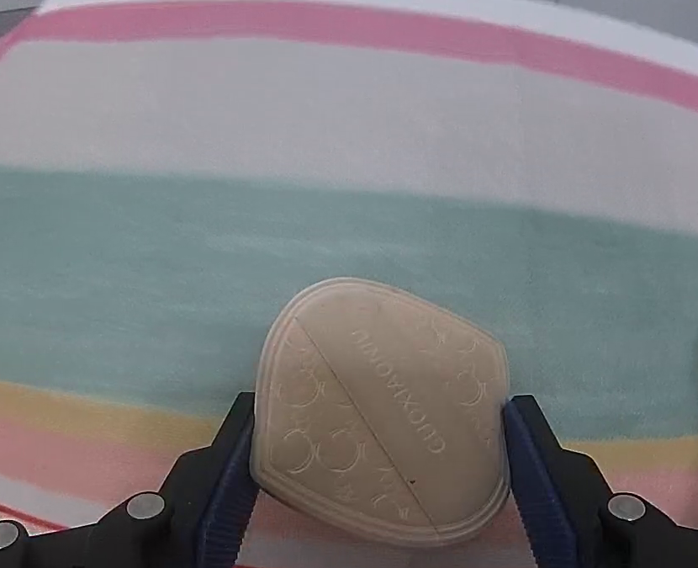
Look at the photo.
1. In three-dimensional space, how far apart are the surface at column 335, row 118 and the surface at column 571, row 275 (centimetres)?
Around 10.4 cm.
2. What is the distance between the camera and the surface at column 444, row 280 (centimetres)?
Estimated at 16.1 cm.
3. Ranking the surface at column 510, row 468 and the surface at column 293, row 214 by distance from the camera, which comes out farther?
That would be the surface at column 293, row 214.
4. Estimate how far the surface at column 293, row 214 lies from the surface at column 510, row 468 in the physical scene. Answer in centimetres.
About 10.6 cm, straight-line.
5. Depth to the surface at column 363, row 251, please. Answer in centimetres.
It's 16.5 cm away.
6. The surface at column 444, row 280 is how far from the surface at column 363, row 251 (centimetres)?
approx 2.7 cm
